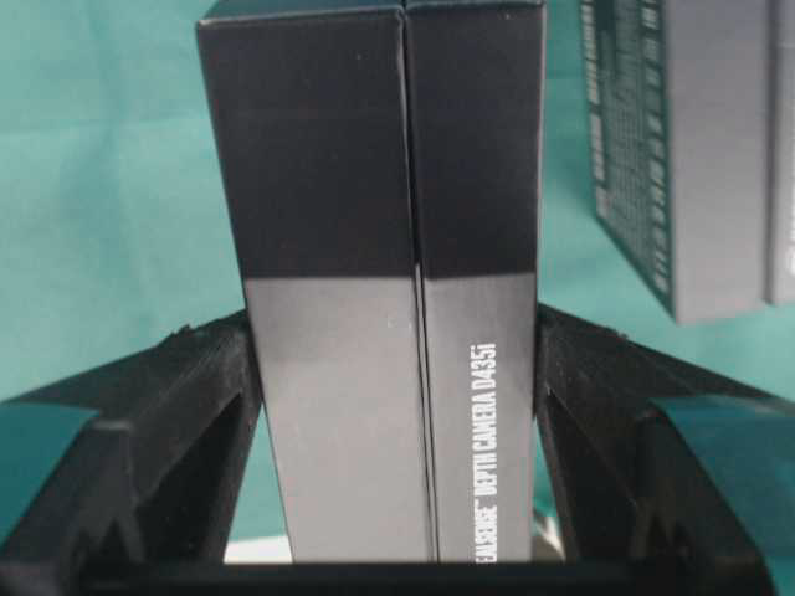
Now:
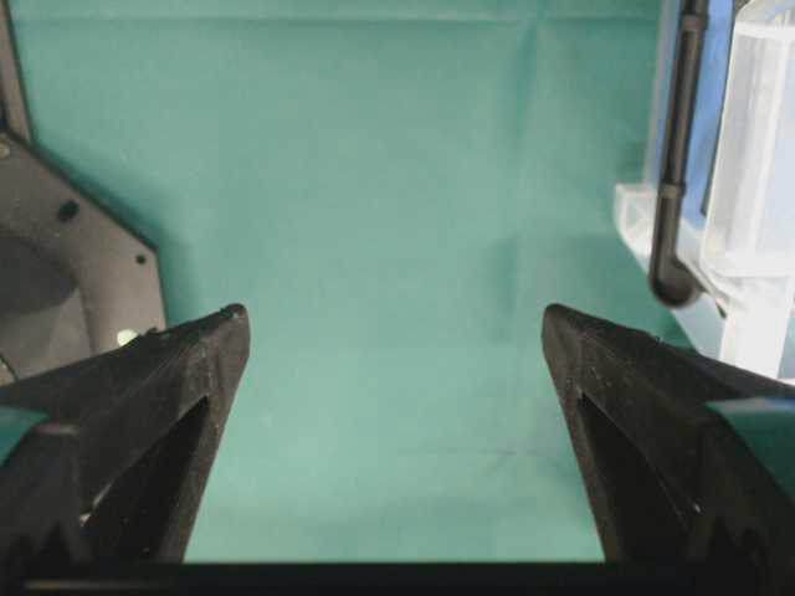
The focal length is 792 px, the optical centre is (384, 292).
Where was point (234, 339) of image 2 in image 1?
on the gripper
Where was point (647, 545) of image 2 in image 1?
on the gripper
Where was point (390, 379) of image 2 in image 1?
out of view
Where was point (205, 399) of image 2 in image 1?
on the gripper
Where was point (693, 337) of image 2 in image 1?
out of view
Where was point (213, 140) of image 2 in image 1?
out of view
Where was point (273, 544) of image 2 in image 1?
out of view
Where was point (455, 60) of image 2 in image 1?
out of view
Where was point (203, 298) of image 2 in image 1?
out of view
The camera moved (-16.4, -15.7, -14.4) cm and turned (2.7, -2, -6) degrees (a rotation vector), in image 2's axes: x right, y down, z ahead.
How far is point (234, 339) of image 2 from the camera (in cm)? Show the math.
Match in image 1: it moves with the camera, so can't triangulate
Depth ≈ 15.5 cm
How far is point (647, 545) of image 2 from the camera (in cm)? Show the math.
Match in image 1: it moves with the camera, so can't triangulate
Depth ≈ 12.3 cm
